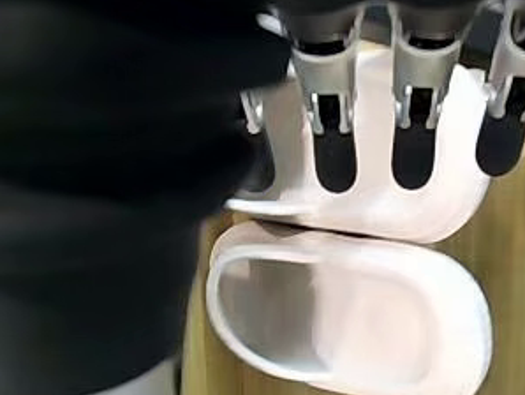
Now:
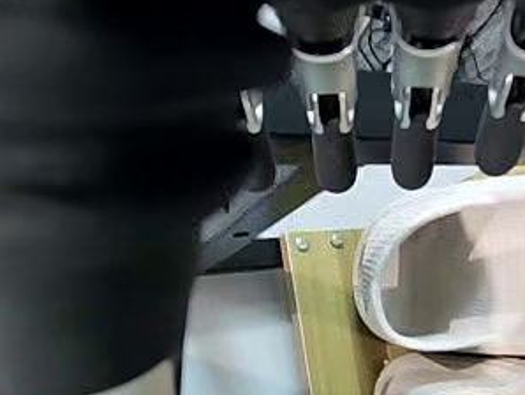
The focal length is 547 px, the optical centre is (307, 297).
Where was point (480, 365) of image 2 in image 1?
[298, 236]
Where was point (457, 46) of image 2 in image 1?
on the gripper
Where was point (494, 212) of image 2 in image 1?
hidden
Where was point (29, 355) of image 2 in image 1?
on the gripper
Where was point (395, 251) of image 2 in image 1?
hidden
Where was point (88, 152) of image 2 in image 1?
on the gripper
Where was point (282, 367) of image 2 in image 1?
hidden
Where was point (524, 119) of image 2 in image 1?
on the gripper
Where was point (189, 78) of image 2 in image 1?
on the gripper
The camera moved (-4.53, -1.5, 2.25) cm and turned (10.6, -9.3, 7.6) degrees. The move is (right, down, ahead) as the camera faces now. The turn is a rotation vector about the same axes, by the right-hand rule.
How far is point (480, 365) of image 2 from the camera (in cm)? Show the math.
In image 1: (298, 236)
Lens distortion: small
With the camera's turn undone = (298, 236) rotated by (-10.6, 9.3, -7.6) degrees = (386, 333)
Shift in x = 386 - 480 = -94 px
Pixels from centre = 386 - 307 = 79 px
Depth = (focal length * move right - pixels from centre * move ahead) / shift = (547 * (-4.53) - 79 * 2.25) / (-94) = (-2477.91 - 177.75) / (-94) = -2655.66 / (-94) = 28.3 cm
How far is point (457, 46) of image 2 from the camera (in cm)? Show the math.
In image 1: it moves with the camera, so can't triangulate
Estimated depth ≈ 13.6 cm
